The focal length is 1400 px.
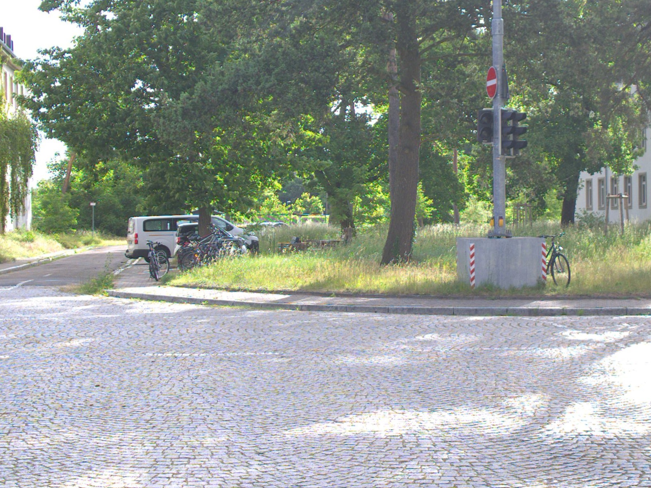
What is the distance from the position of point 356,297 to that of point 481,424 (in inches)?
636

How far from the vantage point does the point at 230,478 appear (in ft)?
27.0

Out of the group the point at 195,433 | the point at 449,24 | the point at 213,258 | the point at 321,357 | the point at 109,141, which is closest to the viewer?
the point at 195,433

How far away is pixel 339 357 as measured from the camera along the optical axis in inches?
609

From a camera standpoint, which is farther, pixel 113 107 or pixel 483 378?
pixel 113 107

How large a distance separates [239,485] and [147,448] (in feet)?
4.83

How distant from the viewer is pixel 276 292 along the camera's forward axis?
28.2 meters

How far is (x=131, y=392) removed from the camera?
40.6 ft

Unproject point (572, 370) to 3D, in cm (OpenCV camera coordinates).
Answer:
(249, 126, 1406)

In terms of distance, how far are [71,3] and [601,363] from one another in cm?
3385

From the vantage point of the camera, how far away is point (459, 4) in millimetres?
29665

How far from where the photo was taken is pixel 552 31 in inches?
1323

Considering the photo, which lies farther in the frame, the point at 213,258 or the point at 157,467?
the point at 213,258

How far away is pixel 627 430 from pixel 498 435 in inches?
39.6

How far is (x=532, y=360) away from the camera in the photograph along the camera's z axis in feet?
49.3

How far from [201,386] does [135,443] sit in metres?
3.43

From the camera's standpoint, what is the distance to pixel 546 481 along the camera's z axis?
820 cm

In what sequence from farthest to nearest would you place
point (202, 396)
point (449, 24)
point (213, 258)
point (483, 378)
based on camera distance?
point (213, 258), point (449, 24), point (483, 378), point (202, 396)

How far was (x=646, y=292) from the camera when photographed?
24899 millimetres

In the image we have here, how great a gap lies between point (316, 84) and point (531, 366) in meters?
15.9

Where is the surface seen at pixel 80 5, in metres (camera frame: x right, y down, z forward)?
(-8.36, -8.06, 47.50)

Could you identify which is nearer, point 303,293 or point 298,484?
point 298,484

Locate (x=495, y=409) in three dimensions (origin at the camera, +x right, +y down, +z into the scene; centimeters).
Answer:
(138, 133, 1131)
